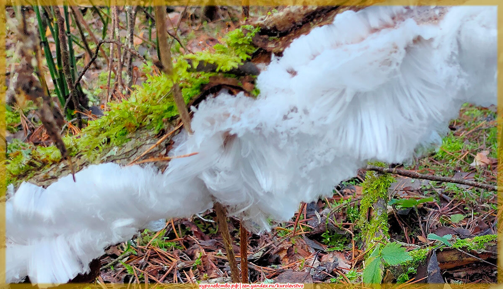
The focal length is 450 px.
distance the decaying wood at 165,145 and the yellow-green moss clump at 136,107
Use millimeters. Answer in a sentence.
The straight-line distance between the decaying wood at 165,145 and the yellow-green moss clump at 136,107 is 29 millimeters.
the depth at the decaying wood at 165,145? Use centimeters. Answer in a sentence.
The decaying wood at 165,145 has a depth from the camera of 26 centimeters.
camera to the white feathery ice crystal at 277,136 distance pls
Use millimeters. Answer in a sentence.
The white feathery ice crystal at 277,136 has a depth from the camera of 244 millimeters.
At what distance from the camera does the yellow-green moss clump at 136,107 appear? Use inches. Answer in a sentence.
The camera sees the yellow-green moss clump at 136,107 at a depth of 11 inches.
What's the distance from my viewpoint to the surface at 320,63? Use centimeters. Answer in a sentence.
Measured from the camera, the surface at 320,63 is 23 centimeters away.
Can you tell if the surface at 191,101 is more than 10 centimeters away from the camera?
yes
